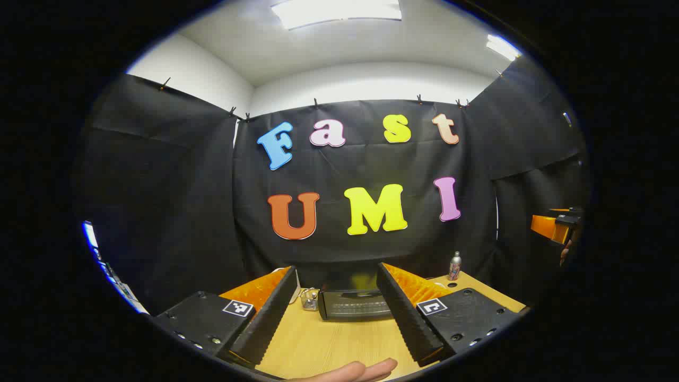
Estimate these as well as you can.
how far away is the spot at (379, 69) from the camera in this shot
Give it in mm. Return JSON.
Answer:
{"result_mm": 1235}
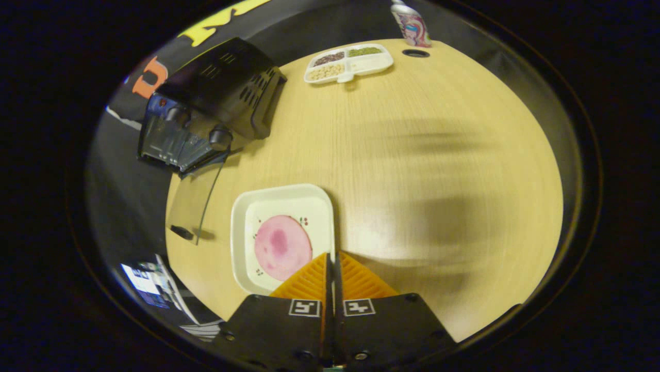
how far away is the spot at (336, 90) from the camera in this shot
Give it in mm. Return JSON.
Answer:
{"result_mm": 204}
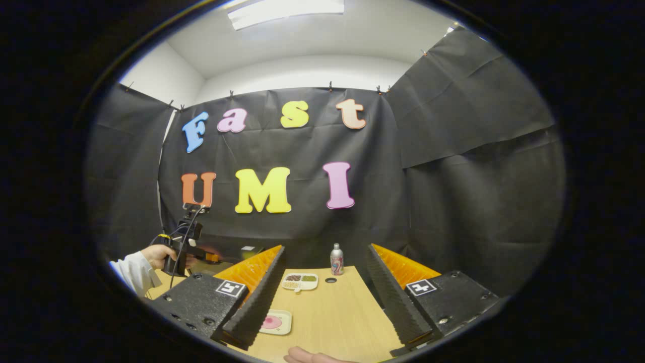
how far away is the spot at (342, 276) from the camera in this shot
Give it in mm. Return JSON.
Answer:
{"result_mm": 654}
